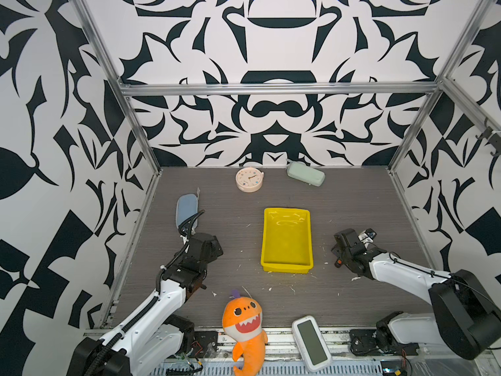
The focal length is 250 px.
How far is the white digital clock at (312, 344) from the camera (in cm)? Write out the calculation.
Endpoints: (299, 348), (324, 339)
True span ≈ 7.8 cm
Span in the image = √((324 − 299)² + (348 − 339)²) = 27 px
Distance = focal length × true span ÷ span in the image = 250 × 7.8 ÷ 27 = 72.2 cm
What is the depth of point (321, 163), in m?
1.278
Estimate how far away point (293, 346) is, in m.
0.754
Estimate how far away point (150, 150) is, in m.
1.185
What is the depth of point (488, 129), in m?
0.711
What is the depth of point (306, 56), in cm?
88.1
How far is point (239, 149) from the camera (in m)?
1.199
